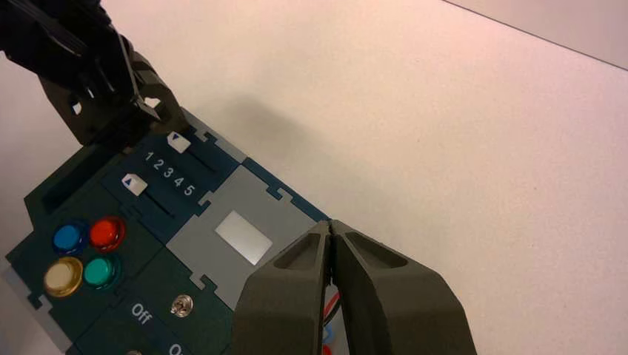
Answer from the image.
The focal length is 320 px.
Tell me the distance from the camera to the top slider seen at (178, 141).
About 31.3 centimetres.
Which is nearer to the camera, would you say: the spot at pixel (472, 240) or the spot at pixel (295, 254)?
The spot at pixel (295, 254).
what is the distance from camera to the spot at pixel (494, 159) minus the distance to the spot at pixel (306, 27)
About -10.2 centimetres.
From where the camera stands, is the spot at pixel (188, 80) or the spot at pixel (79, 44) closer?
The spot at pixel (79, 44).
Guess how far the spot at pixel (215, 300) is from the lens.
About 25.5 centimetres.
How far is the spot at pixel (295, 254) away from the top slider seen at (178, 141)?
About 25.6 centimetres.
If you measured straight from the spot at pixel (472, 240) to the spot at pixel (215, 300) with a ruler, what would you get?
About 26.9 centimetres.
